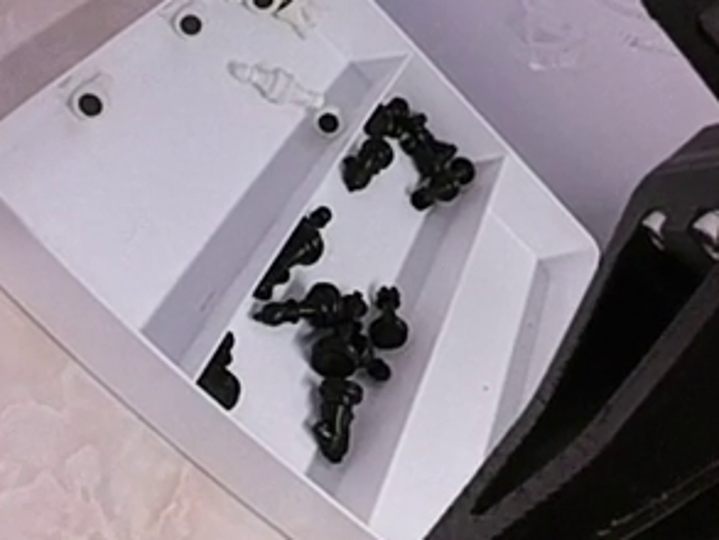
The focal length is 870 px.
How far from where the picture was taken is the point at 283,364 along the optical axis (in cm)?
34.4

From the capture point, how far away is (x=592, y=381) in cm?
11.5

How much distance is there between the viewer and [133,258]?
0.317 metres

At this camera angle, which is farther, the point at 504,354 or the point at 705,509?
the point at 504,354

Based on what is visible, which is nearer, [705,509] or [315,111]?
[705,509]

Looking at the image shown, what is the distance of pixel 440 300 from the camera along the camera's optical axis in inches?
15.93

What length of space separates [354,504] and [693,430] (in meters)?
0.240

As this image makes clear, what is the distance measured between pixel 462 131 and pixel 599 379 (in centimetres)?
38.4

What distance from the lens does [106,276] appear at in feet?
1.002

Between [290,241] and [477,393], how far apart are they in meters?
0.123

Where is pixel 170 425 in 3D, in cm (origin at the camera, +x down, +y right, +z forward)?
(5.3, -6.5, 29.0)

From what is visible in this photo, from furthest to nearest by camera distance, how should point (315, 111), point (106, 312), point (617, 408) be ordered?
1. point (315, 111)
2. point (106, 312)
3. point (617, 408)

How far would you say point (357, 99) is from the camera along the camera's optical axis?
0.460 m

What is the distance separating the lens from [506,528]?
0.096m

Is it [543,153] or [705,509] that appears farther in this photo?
[543,153]

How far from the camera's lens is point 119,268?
1.020 ft

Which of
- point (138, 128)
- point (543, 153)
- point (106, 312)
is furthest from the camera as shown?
point (543, 153)

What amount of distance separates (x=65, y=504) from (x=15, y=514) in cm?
1.8

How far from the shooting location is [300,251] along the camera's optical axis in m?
0.368

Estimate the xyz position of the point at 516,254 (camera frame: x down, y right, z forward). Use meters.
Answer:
(-0.009, 0.091, 0.501)

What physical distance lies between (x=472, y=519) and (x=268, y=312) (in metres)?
0.246

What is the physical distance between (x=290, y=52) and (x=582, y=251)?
210 millimetres

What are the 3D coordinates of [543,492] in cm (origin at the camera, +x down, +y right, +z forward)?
(2.5, 2.0, 9.5)
